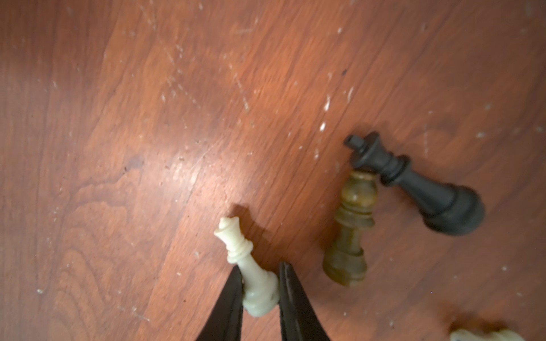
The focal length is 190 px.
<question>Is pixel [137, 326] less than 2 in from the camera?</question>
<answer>No</answer>
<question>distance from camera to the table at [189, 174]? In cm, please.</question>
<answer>9.1 cm</answer>
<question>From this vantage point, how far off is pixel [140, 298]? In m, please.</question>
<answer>0.116 m</answer>
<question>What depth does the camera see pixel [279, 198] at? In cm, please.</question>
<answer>8.7 cm</answer>
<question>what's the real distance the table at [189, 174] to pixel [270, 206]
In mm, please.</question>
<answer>41 mm</answer>
